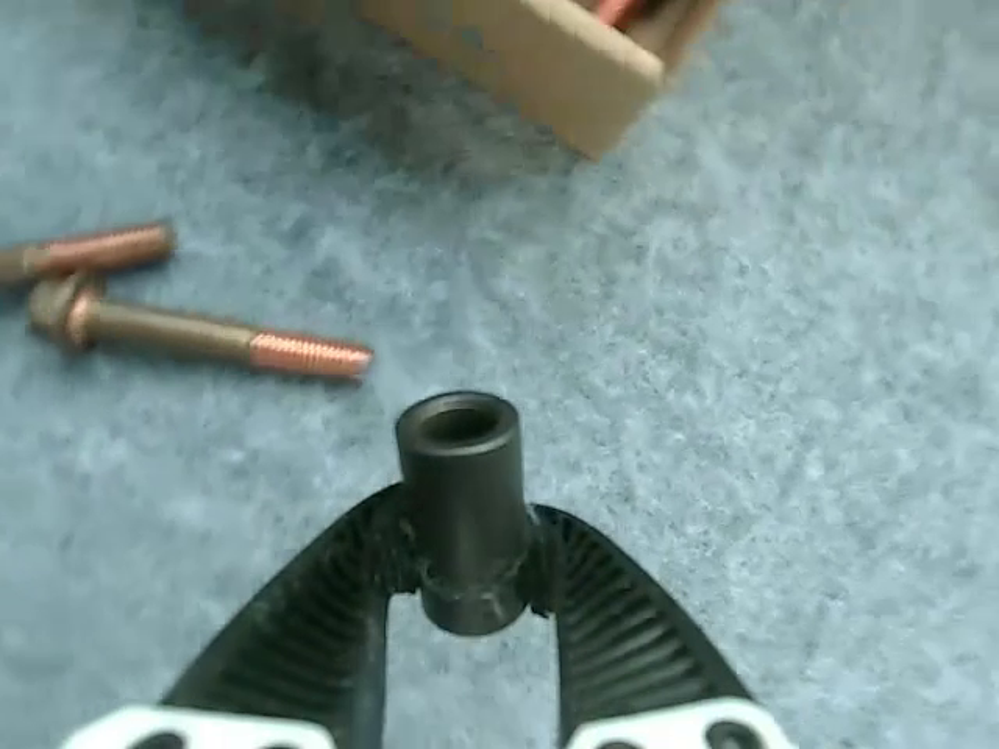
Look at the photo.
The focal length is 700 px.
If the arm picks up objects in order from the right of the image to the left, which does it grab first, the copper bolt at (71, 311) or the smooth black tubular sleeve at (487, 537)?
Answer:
The smooth black tubular sleeve
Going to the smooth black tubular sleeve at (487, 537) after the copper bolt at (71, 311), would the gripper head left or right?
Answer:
Right
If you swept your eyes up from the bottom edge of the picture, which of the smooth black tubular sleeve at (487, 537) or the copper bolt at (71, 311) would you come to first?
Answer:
The smooth black tubular sleeve
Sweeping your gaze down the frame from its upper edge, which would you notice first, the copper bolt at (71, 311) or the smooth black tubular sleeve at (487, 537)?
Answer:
The copper bolt
